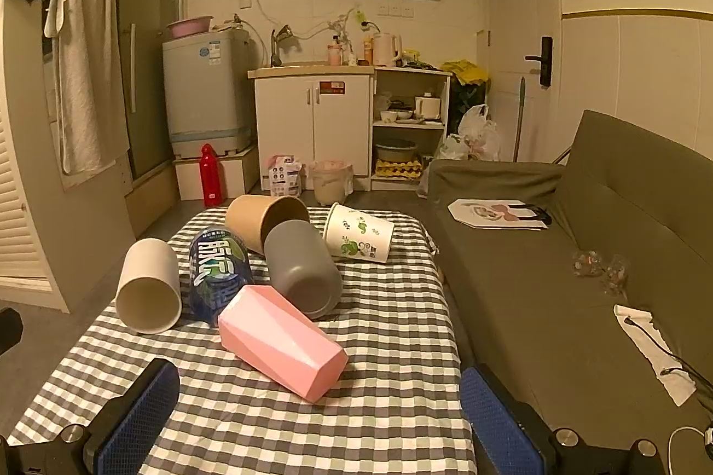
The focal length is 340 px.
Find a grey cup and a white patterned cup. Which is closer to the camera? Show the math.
Grey cup: pixel (301, 267), depth: about 31.7 cm
White patterned cup: pixel (359, 239), depth: about 40.9 cm
Comparison: 31.7 < 40.9
Closer: grey cup
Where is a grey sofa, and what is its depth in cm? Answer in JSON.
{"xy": [595, 281], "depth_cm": 70.4}
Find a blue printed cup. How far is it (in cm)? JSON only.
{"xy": [214, 273], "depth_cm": 30.3}
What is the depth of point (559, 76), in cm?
105.2
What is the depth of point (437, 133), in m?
2.046
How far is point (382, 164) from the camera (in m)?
2.085
